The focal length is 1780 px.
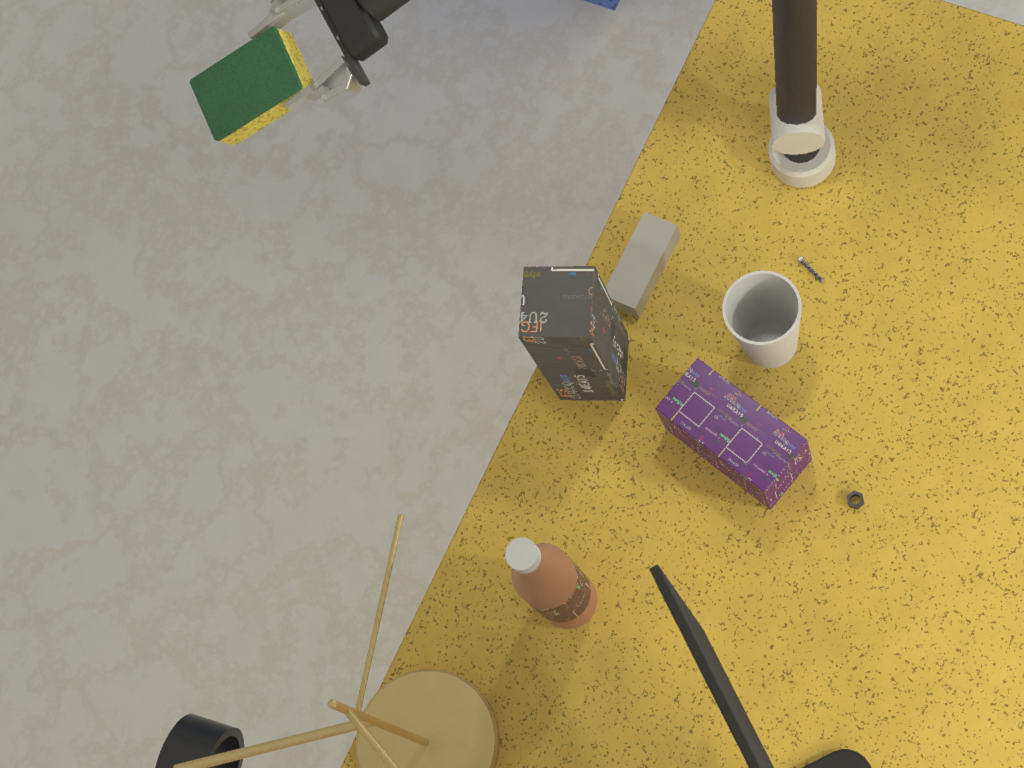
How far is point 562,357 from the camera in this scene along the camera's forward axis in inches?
68.96

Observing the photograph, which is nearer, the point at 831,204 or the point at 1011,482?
the point at 1011,482

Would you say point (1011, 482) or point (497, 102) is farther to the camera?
point (497, 102)

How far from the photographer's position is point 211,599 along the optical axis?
2685 mm

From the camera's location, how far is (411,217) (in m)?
2.803

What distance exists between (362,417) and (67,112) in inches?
30.86

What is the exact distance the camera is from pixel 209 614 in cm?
267.8

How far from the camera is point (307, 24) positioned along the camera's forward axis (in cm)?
295.1

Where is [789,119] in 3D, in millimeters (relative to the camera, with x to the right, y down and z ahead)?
(279, -266, 1784)

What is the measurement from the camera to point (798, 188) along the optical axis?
6.264 feet

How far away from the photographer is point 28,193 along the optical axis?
2.972 meters

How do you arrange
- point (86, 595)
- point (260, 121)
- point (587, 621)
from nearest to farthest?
point (260, 121)
point (587, 621)
point (86, 595)

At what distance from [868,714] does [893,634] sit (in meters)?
0.082

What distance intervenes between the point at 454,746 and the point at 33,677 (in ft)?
3.732

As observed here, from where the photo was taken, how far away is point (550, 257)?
2.730 metres

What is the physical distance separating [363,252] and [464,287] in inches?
7.09

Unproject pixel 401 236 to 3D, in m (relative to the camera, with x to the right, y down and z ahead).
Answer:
(-0.174, -0.232, 2.797)

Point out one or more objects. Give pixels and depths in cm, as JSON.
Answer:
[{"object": "cup", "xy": [764, 317], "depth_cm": 186.1}, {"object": "box", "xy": [574, 332], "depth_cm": 168.9}]
